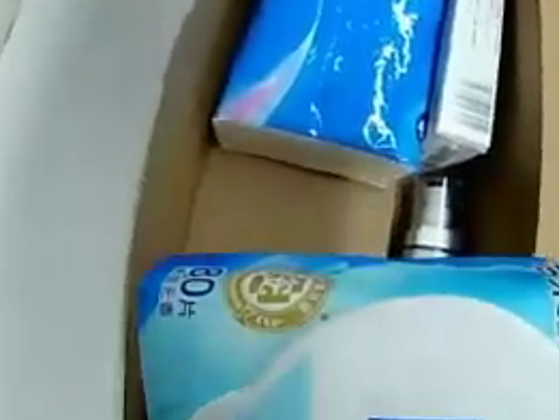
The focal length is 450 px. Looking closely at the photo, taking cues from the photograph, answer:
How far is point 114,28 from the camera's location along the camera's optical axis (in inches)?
10.54

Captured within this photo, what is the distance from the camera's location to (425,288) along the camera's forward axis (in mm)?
71

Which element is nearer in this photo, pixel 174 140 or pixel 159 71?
pixel 174 140

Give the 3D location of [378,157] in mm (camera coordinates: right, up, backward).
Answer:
(45, 25, -204)

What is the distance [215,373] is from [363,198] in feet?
0.625

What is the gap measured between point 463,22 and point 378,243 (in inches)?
5.12

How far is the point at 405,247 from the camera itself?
0.230m

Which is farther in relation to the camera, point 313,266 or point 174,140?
point 174,140

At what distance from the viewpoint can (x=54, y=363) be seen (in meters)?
0.235

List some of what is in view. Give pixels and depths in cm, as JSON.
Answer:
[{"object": "silver can", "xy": [429, 221], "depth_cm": 22.4}, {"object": "white carton", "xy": [474, 61], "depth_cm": 20.0}, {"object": "blue tissue pack", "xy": [341, 48], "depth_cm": 20.5}, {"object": "white table", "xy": [71, 168], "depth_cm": 25.3}]

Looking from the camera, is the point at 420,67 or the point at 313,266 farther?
the point at 420,67

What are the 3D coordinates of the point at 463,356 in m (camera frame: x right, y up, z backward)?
(0.027, -0.021, -0.060)

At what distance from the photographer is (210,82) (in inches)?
8.74

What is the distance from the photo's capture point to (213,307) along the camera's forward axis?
80 millimetres

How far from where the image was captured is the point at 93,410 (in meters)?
0.232

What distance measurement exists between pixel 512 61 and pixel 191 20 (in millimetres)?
153

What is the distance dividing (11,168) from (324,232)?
0.662ft

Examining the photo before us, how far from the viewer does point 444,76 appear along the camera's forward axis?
0.656ft
